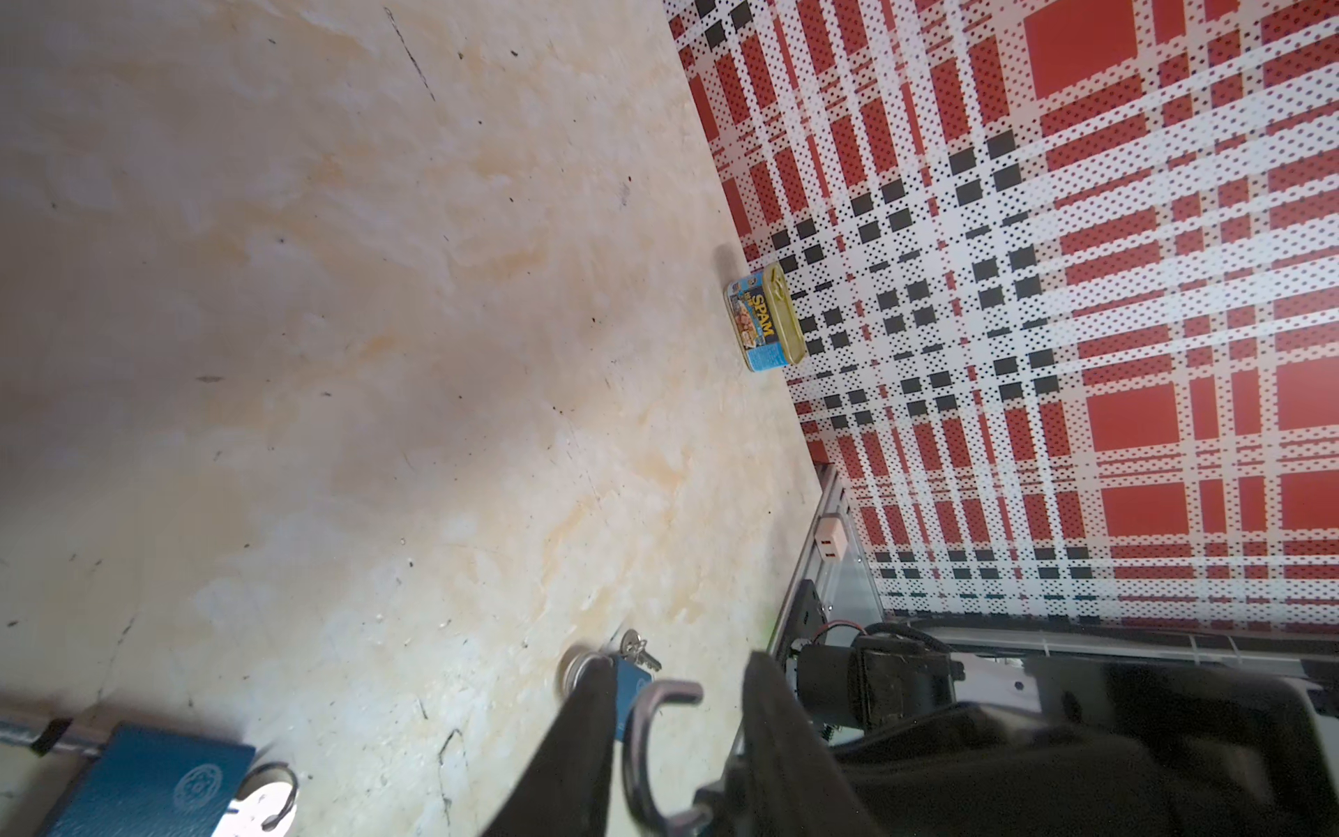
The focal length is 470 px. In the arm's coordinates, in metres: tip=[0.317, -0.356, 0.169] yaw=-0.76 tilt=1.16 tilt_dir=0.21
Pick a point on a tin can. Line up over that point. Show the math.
Tin can: at (760, 303)
Spot straight below the gripper: (350, 659)
Error right in the image ≈ 0.287 m
Error up in the image ≈ 0.290 m
Image right, in the arm's axes = (cos(yaw), sin(yaw)) = (cos(-0.76), sin(-0.76)) = (0.725, -0.689)
Image up, in the arm's axes = (-sin(yaw), cos(yaw)) = (0.689, 0.725)
Move = error right * image right + error up * image up = 0.287 * (0.725, -0.689) + 0.290 * (0.689, 0.725) = (0.408, 0.013) m
Target = tip + move = (0.317, -0.356) + (0.408, 0.013) = (0.725, -0.343) m
Length of the move = sqrt(0.408^2 + 0.013^2) = 0.408 m
Already lined up (within 0.02 m)? 0.408 >= 0.02, so no
